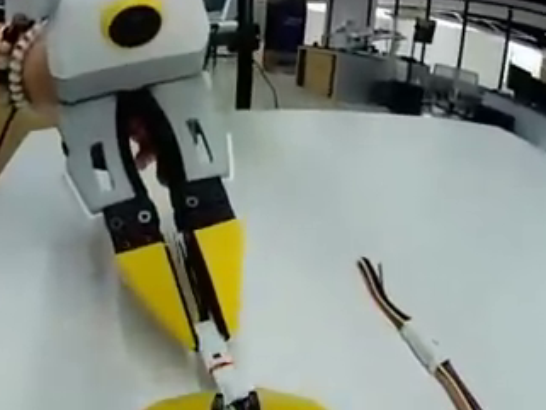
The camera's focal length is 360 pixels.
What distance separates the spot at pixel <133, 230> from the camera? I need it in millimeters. 140mm from the camera.
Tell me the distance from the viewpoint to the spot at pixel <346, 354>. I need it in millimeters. That's 167mm.
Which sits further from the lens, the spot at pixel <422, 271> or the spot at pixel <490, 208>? The more distant is the spot at pixel <490, 208>.
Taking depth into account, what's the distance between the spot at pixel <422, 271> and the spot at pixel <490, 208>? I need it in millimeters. I get 192mm.
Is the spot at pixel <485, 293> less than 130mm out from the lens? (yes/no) No
